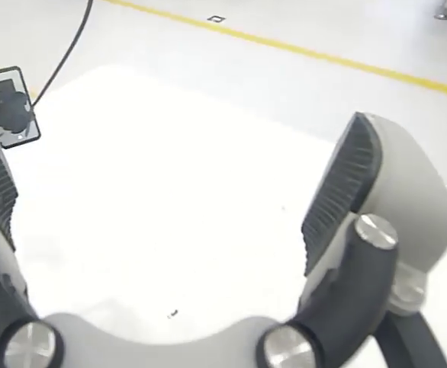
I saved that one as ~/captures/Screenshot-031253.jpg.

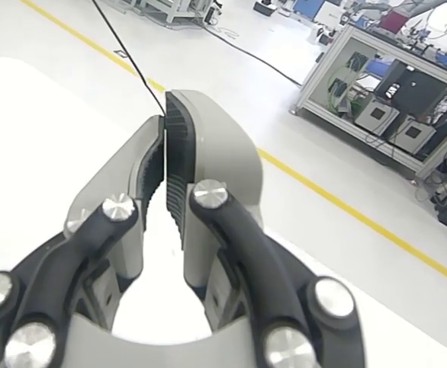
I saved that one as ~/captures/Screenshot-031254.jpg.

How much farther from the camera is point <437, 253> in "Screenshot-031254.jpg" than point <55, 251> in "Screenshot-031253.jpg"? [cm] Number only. 205.3
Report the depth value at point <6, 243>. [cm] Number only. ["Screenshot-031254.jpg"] 37.5
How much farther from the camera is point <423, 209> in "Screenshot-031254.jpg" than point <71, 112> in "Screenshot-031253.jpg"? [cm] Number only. 233.8
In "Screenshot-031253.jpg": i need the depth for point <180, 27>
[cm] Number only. 251.8
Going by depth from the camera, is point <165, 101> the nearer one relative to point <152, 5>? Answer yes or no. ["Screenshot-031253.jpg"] Yes.
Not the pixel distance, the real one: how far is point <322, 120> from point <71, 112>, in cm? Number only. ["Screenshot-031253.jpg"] 144.6
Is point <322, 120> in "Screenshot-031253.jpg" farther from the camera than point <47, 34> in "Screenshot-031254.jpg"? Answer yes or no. No.
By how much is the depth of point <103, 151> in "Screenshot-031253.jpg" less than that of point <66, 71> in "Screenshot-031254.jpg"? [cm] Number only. 146.6
